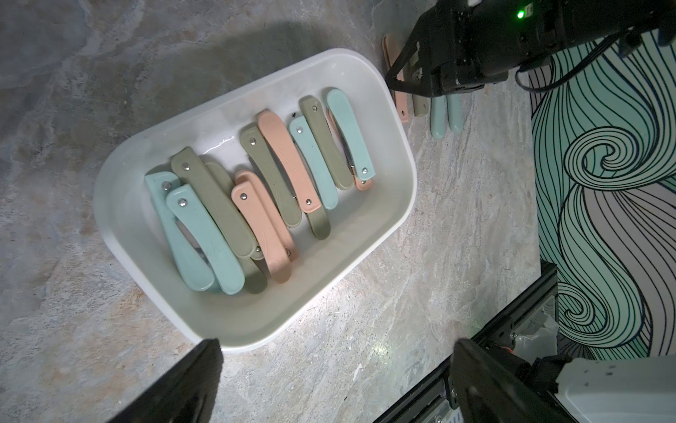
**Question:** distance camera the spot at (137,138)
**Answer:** 14.1 centimetres

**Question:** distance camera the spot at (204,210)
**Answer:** 19.7 centimetres

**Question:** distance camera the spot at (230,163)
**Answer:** 22.4 centimetres

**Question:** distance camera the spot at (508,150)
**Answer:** 44.9 centimetres

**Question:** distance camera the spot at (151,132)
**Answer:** 14.4 centimetres

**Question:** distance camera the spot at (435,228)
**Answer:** 36.6 centimetres

